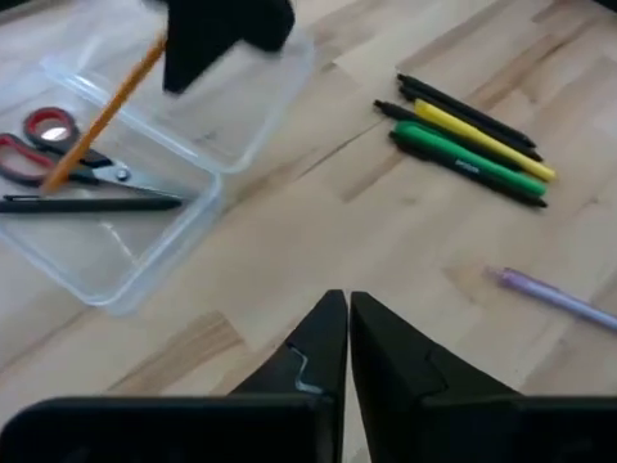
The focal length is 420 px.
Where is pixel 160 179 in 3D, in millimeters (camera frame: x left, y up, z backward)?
(120, 42, -337)

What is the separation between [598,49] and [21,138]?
584mm

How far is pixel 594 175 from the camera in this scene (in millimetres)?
365

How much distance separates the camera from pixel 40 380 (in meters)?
0.259

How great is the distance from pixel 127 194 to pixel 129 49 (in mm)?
174

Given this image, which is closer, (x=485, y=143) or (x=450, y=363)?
(x=450, y=363)

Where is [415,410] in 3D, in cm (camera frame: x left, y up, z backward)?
(-1.5, -2.5, -5.8)

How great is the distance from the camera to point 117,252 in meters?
0.304

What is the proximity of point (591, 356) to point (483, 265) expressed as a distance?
0.307 ft

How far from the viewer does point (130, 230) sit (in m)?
0.314

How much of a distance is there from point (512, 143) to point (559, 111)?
0.265 feet

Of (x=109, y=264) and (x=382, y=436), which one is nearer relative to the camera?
(x=382, y=436)

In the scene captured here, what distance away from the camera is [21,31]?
0.416 metres

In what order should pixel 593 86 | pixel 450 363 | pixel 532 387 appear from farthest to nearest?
pixel 593 86 → pixel 532 387 → pixel 450 363

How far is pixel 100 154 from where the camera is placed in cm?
34.1

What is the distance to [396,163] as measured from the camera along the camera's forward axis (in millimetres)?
359

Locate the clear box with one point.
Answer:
(89, 219)

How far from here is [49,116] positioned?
36.1 centimetres
